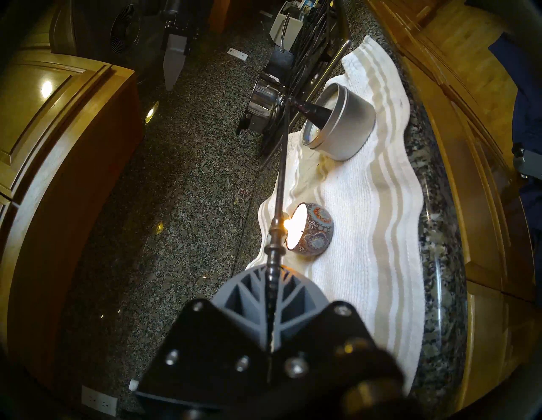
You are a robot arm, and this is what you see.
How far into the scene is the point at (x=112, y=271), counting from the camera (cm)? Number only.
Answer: 53.7
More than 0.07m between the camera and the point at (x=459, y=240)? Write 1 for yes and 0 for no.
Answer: 1
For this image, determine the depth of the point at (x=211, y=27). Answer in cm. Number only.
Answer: 107.4
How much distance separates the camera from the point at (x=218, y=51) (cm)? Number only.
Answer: 103.7
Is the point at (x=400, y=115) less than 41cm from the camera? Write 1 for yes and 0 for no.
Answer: 1
